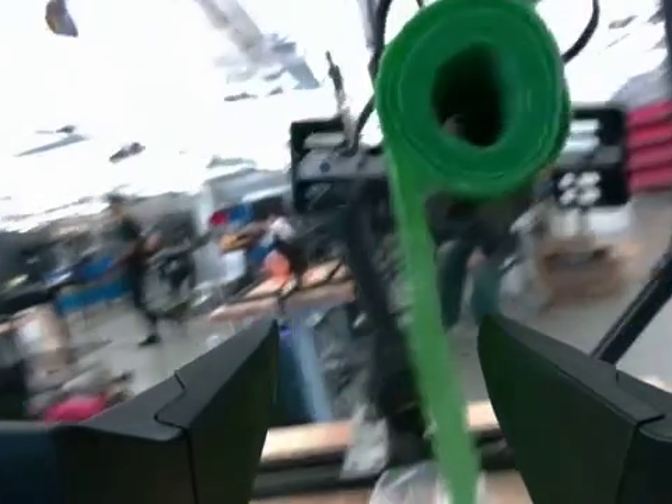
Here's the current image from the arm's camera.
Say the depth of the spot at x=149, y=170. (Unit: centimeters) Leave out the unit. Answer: 459.0
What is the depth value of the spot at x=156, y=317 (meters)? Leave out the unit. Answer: 4.627
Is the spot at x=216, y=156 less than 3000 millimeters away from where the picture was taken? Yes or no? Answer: No
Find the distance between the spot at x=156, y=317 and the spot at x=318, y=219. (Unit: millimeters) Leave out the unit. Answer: 4765
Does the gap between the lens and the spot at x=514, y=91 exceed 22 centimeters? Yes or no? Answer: No
